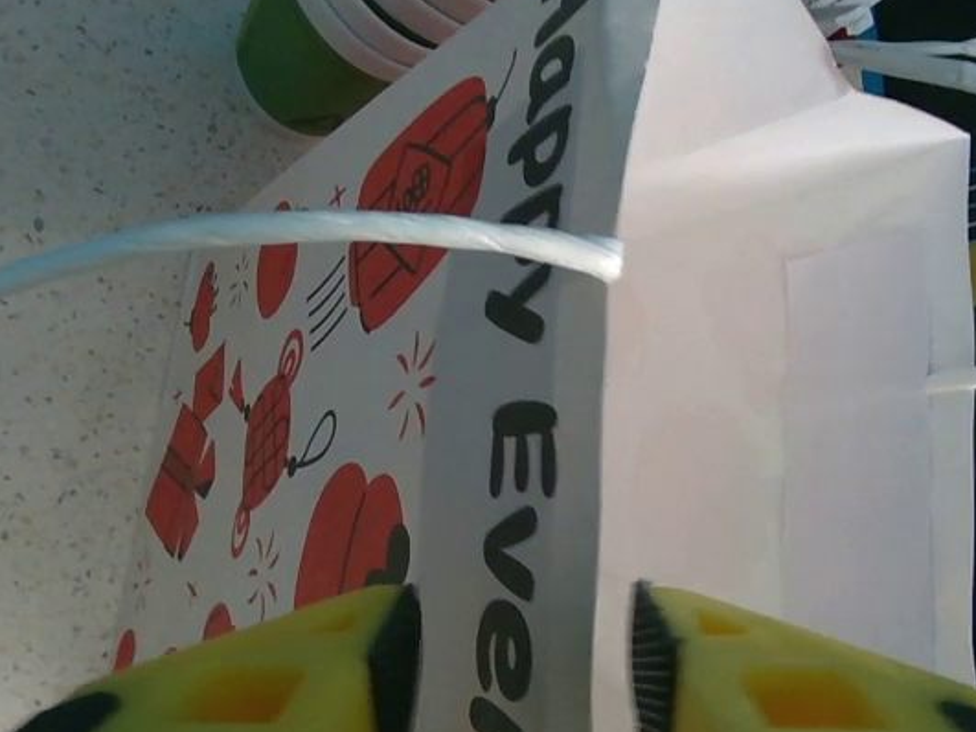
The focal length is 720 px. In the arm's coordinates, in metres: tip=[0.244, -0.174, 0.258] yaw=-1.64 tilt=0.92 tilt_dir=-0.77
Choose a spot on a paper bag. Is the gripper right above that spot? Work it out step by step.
Paper bag: pixel (521, 438)
Where the gripper would land: (524, 622)
Error right in the image ≈ -0.001 m
Error up in the image ≈ 0.023 m
Image right, in the arm's axes = (cos(yaw), sin(yaw)) = (cos(-1.64), sin(-1.64)) = (-0.069, -0.998)
Image up, in the arm's axes = (-sin(yaw), cos(yaw)) = (0.998, -0.069)
Move = error right × image right + error up × image up = -0.001 × (-0.069, -0.998) + 0.023 × (0.998, -0.069) = (0.023, -0.001) m
New position = tip + move = (0.244, -0.174) + (0.023, -0.001) = (0.267, -0.175) m
Distance to move = √(0.023² + (-0.001)²) = 0.023 m
Lined up (within 0.02 m)? 0.023 ≥ 0.02, so no
